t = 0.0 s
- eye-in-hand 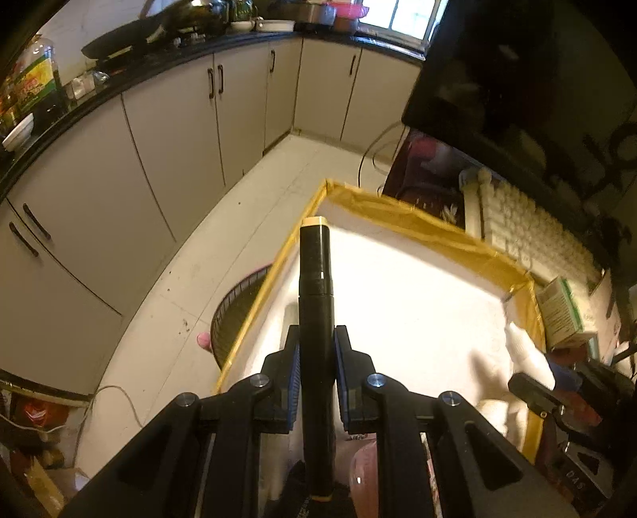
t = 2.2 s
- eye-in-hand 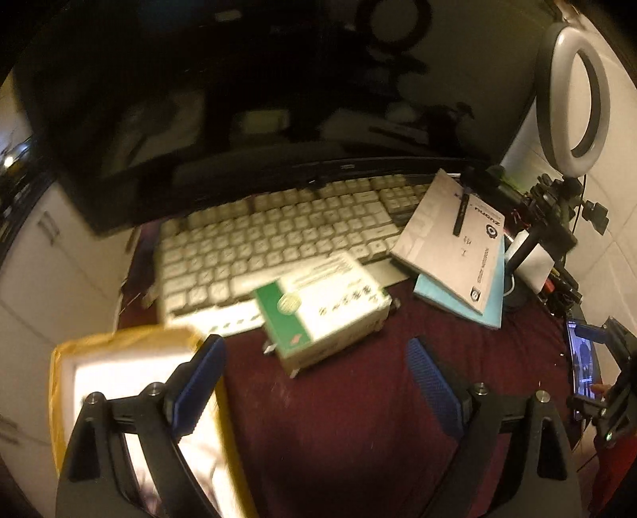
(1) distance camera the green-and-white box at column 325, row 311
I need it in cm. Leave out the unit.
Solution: 18.9
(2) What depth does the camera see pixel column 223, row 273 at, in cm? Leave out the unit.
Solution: 23.9
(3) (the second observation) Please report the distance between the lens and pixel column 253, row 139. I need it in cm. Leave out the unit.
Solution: 22.2
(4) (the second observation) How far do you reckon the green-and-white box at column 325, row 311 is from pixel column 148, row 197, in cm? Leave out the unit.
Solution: 23.4
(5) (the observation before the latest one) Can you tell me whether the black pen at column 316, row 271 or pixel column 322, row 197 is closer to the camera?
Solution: black pen at column 316, row 271
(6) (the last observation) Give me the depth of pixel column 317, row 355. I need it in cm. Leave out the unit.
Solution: 19.0
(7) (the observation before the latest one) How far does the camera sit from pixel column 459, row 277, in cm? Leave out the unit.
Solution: 19.8
